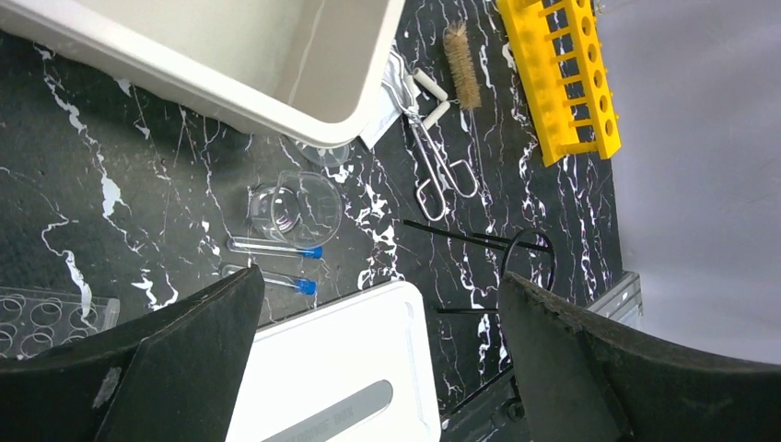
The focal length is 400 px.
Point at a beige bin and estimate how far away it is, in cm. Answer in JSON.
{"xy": [272, 63], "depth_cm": 34.3}
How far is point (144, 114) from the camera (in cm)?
29.4
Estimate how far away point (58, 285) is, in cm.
27.0
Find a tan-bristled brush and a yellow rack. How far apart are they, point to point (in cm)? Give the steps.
Tan-bristled brush: at (457, 41), depth: about 44.1 cm
Yellow rack: at (578, 28), depth: about 45.3 cm
Offset in the image plane: about 14.5 cm
Depth offset = 45.3 - 44.1 = 1.2 cm
Total distance = sqrt(offset in the image plane^2 + depth offset^2) = sqrt(14.5^2 + 1.2^2) = 14.5 cm
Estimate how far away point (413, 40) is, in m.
0.434
